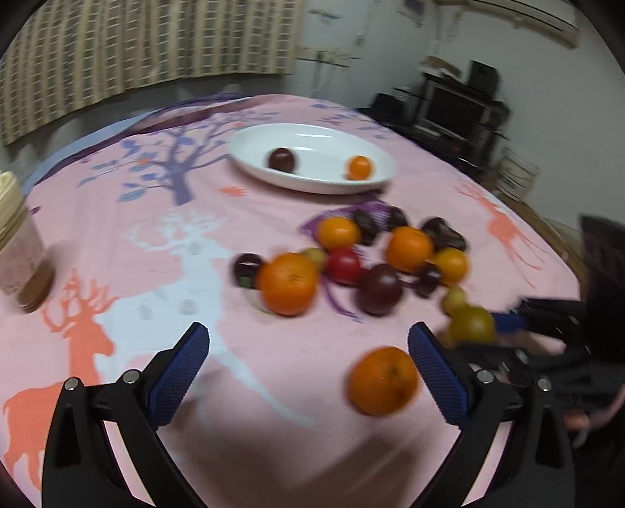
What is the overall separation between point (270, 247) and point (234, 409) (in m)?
0.143

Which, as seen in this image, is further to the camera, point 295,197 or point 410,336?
point 295,197

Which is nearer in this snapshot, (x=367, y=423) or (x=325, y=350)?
(x=367, y=423)

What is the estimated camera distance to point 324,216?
270 mm

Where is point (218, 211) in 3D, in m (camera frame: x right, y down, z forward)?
(-0.100, -0.046, 0.248)

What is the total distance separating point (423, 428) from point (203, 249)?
22.8 centimetres

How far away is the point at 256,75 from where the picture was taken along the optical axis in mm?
937

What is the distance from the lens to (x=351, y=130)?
0.563 m

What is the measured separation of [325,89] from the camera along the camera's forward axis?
1154 millimetres

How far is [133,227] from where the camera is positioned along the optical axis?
0.212 m

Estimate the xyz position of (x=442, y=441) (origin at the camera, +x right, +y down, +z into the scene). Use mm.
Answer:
(87, 124, 111)

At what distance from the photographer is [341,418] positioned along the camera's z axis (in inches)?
4.90

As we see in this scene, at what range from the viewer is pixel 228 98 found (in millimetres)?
533

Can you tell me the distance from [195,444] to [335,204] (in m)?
0.274

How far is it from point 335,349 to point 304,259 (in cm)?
6.7

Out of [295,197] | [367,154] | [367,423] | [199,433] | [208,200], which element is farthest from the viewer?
[367,154]

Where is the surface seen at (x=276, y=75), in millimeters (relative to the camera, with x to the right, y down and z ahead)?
(-174, -897, 986)

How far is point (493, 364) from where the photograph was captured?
0.111 metres

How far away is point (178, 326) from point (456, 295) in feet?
0.733

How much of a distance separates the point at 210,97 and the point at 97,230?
1.549 feet

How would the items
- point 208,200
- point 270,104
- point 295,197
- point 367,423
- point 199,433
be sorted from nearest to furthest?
point 199,433
point 367,423
point 208,200
point 295,197
point 270,104

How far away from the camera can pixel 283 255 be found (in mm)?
172
